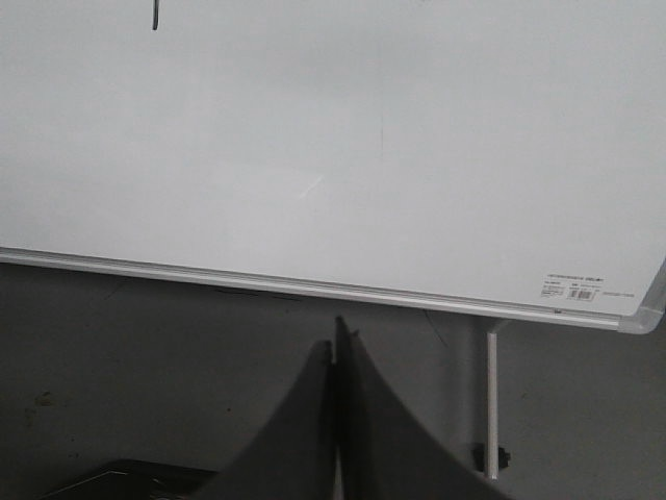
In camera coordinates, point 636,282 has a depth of 42.4 cm.
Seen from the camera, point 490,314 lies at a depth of 45.5 cm.
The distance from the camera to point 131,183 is 43.0 cm.
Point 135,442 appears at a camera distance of 105.7 cm.
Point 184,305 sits 117.2 cm from the camera.
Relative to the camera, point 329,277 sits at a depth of 46.2 cm.
